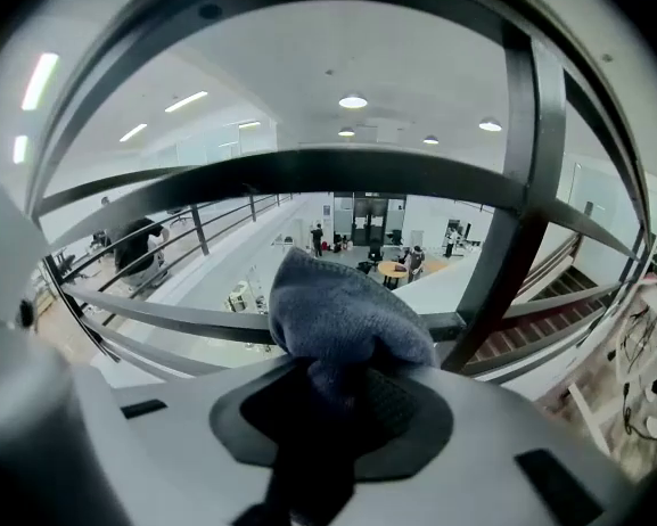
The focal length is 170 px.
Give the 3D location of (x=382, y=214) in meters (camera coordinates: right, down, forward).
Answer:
(2.774, -2.529, 8.631)

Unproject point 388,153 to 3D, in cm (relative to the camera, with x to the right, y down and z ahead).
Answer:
(4.7, -8.6, 11.8)

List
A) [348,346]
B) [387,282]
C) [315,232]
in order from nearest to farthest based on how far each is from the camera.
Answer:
[348,346]
[387,282]
[315,232]

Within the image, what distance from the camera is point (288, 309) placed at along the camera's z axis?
106 mm

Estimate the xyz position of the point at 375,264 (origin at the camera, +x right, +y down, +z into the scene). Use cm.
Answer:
(193.0, 6.4, 700.4)

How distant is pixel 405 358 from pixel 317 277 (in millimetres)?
79

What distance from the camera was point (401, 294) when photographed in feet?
7.102

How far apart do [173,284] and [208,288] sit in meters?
0.327

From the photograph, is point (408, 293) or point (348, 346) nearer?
point (348, 346)

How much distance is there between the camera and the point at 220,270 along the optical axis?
60.73 inches

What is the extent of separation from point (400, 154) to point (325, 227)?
28.412ft

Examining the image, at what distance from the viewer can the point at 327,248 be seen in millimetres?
8940

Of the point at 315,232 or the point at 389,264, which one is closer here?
the point at 389,264

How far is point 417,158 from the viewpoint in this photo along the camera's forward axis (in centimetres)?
11.7

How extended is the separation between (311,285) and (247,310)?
557.4cm

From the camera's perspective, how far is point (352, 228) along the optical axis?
29.398ft

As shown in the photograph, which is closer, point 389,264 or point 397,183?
point 397,183

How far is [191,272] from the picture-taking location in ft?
4.531

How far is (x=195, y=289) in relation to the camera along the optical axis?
1184 millimetres

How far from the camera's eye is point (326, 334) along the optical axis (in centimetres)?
9.8

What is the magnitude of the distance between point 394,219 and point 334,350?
9.462m

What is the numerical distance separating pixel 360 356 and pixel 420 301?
242.7 cm

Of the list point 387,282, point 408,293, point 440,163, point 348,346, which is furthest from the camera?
point 387,282
